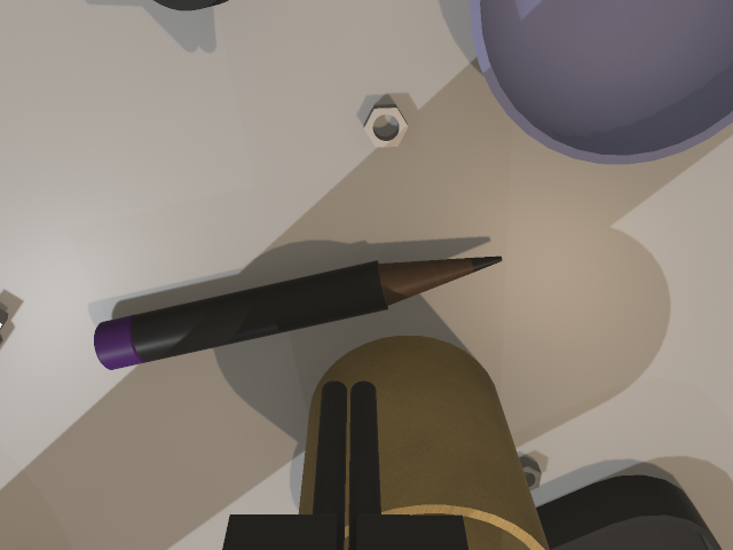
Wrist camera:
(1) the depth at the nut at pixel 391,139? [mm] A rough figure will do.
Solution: approx. 226 mm
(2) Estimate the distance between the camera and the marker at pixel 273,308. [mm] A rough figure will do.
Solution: approx. 238 mm
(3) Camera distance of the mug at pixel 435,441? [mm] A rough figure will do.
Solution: approx. 204 mm
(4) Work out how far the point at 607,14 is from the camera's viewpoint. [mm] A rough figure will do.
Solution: approx. 212 mm
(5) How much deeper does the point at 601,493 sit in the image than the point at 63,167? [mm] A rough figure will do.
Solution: approx. 54 mm
